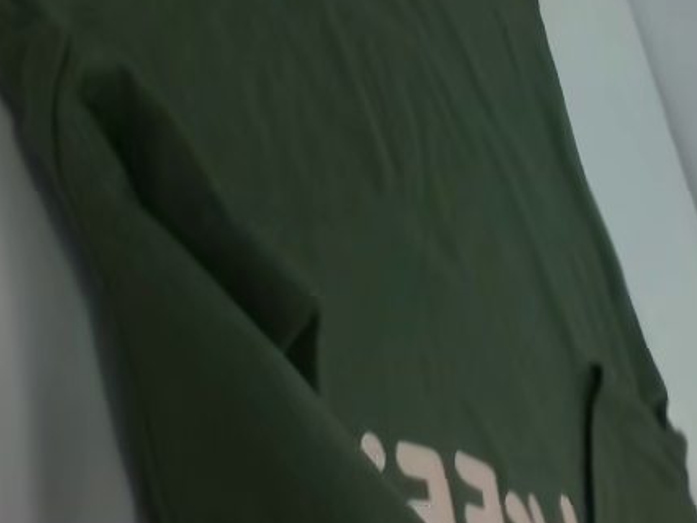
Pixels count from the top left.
Q1. How far is the shirt seen at x=368, y=205 from point x=18, y=257? Roughly is fine.
A1. roughly 0.18 metres

Q2. The shirt seen at x=368, y=205 is further than point x=139, y=183 by how much? Roughly is fine.
A2. roughly 0.12 metres

Q3. Taking depth into account, what's the distance between point x=139, y=183 and point x=161, y=53? Roughly is fine.
A3. roughly 0.06 metres

Q4. Where along the depth axis is point x=161, y=53, counting from the camera? Roughly is fine.
A4. roughly 0.31 metres

Q5. What's nearer the camera in this picture, point x=103, y=326 or point x=172, y=92?
A5. point x=103, y=326

Q6. what is distance of point x=516, y=370 to the camera
Roughly is fine.
A6. roughly 0.45 metres

